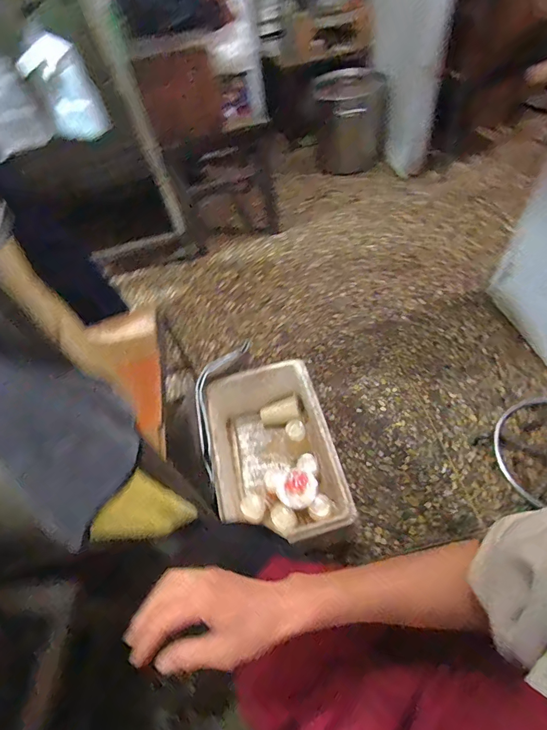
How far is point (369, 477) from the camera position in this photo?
40.96 inches

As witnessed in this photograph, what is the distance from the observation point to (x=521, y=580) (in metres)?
0.333

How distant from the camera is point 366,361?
1.262 m

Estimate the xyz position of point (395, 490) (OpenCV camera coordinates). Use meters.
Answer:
(0.327, 0.337, 1.019)

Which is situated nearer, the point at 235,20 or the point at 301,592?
the point at 301,592

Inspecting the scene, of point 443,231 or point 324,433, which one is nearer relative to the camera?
point 324,433

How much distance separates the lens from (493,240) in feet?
4.867

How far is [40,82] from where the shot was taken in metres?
1.134

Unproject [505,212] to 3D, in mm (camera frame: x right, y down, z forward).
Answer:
(963, -632, 1581)

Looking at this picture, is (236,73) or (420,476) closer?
(420,476)

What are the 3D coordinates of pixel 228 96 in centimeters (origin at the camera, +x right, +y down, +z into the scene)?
(-16.4, -98.9, 140.6)

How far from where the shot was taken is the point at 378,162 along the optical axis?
1.849 meters

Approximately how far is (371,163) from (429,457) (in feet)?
4.858

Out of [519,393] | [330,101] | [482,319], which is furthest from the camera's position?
[330,101]

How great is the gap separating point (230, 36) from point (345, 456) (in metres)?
1.575

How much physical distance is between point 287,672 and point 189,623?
7.13 inches

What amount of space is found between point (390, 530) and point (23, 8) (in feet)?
5.536

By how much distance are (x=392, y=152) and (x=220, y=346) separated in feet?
4.078

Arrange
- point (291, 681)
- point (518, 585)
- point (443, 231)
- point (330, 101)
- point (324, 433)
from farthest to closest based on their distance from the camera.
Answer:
point (330, 101), point (443, 231), point (324, 433), point (291, 681), point (518, 585)

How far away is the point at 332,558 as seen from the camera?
0.938 m

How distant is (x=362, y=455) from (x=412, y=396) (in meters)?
0.257

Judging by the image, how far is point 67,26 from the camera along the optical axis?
3.465ft

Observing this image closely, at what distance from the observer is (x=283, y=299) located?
1.417 metres
